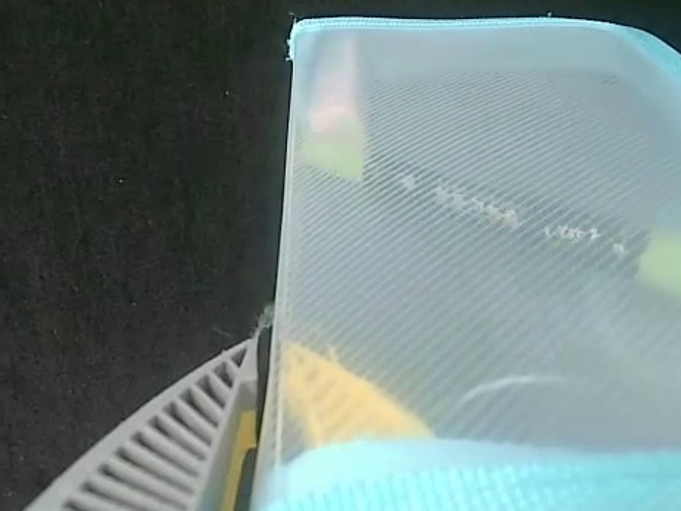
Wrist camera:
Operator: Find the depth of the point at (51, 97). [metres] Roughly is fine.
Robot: Looks like 0.25 m.
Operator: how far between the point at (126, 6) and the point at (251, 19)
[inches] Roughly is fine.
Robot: approx 2 in
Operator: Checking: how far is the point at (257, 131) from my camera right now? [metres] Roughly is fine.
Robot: Maybe 0.25 m.
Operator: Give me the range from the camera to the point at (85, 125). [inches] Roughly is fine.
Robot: Around 10 in.
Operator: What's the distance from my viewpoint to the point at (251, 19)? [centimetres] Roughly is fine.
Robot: 24 cm.
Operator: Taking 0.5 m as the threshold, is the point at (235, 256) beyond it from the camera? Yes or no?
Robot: No
